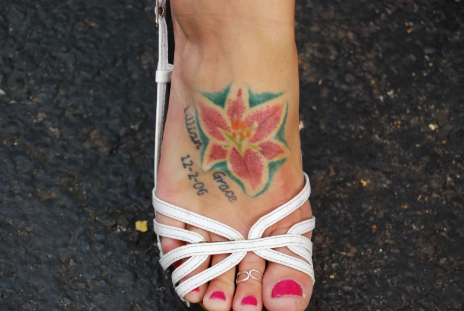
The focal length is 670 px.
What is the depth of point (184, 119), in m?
0.399
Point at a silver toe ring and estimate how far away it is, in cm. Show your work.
Pixel: (249, 276)
Edge pixels: (235, 279), (262, 275)
Size in the image = √((262 − 235)² + (279 − 275)²) = 27 px
Actual size ≈ 1.6 cm
Distance = focal length × actual size ÷ size in the image = 670 × 1.6 ÷ 27 = 39.7 cm
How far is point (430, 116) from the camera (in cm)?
48.0
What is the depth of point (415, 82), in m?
0.490
